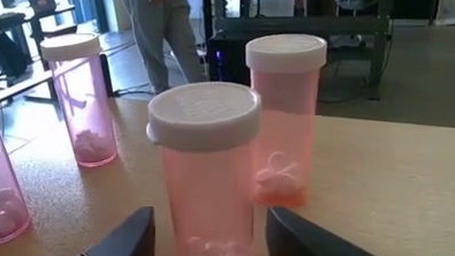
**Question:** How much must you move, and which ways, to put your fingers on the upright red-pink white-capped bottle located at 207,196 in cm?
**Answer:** 0.5cm to the left, 1.7cm up, 1.9cm back

